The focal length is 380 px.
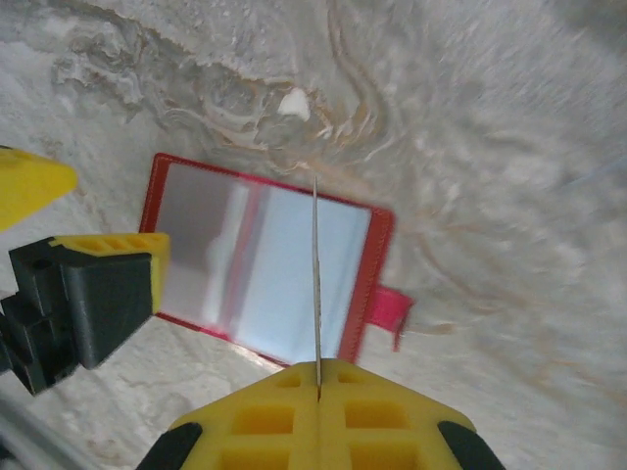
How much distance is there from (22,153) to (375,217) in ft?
0.717

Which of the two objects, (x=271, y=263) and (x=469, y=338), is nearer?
(x=469, y=338)

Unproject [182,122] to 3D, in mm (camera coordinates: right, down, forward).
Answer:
(-90, -77, 259)

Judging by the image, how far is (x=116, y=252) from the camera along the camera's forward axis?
16.6 cm

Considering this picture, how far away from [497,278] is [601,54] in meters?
0.112

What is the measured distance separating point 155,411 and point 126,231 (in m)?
0.129

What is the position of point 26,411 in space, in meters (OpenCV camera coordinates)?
(-0.241, 0.148, 0.317)

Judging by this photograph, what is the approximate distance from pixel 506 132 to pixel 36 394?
0.242 metres

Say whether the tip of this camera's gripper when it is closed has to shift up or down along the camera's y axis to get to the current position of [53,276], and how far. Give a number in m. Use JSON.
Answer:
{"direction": "up", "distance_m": 0.020}

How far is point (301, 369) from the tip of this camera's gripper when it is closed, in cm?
1.1

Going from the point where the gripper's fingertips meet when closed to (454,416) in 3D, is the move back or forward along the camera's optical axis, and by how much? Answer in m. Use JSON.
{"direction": "back", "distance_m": 0.029}

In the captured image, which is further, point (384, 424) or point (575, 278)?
point (575, 278)

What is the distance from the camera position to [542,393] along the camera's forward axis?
17.9cm

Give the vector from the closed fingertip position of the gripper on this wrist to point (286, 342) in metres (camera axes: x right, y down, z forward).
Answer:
(-0.018, 0.028, 0.135)

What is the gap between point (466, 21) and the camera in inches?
7.59

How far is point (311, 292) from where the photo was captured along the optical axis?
8.77 inches

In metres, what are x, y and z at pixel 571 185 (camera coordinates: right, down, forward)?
(0.119, -0.023, 0.175)

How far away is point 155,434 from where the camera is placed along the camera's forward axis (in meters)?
0.266

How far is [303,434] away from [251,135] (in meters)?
0.205

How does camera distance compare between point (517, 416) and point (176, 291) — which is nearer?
point (517, 416)

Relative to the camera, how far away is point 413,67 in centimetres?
20.2

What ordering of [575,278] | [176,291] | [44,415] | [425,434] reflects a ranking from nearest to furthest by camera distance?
[425,434] → [575,278] → [176,291] → [44,415]

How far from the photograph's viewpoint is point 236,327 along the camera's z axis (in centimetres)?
24.1

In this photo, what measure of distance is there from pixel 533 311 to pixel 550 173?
0.066 metres

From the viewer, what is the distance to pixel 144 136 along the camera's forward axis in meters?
0.271

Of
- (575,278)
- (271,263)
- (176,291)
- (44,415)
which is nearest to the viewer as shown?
(575,278)

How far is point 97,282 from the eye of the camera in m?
0.154
